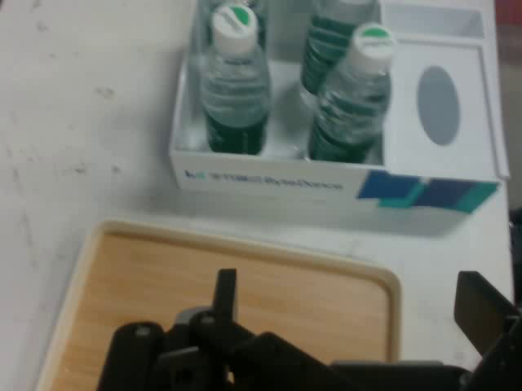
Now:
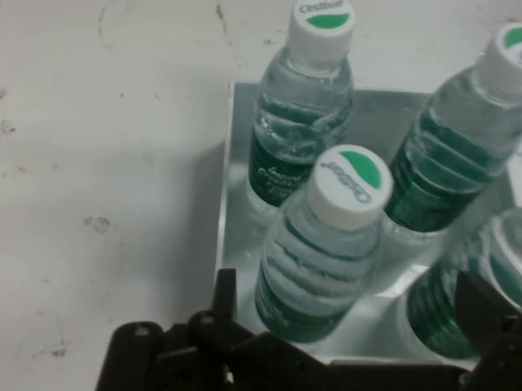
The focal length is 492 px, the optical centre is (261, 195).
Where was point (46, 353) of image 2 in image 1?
[72, 170]
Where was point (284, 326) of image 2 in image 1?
[220, 141]
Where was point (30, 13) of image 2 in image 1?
out of view
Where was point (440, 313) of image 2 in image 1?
[317, 133]
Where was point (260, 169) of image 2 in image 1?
hidden
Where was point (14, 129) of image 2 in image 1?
[46, 27]
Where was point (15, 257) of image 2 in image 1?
[50, 112]
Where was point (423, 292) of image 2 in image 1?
[313, 125]
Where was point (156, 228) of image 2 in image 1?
[146, 97]
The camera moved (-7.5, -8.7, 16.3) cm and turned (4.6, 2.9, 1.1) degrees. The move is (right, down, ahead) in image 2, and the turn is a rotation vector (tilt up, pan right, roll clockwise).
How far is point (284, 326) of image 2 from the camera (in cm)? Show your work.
In image 1: (220, 141)
Lens distortion: small
Without the rotation = (220, 141) rotated by (-4.6, -2.9, -1.1) degrees = (194, 182)
Shift in y = 182 - 326 = -144 px
Pixels from centre = 182 - 195 = -13 px
Depth = (focal length · move down - pixels from centre · move ahead) / shift = (492 · (-8.7) - (-13) · 16.3) / (-144) = (-4280.4 - (-211.9)) / (-144) = -4068.5 / (-144) = 28.3 cm
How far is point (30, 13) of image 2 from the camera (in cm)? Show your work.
In image 1: out of view, so can't triangulate
Estimated depth ≈ 48.3 cm
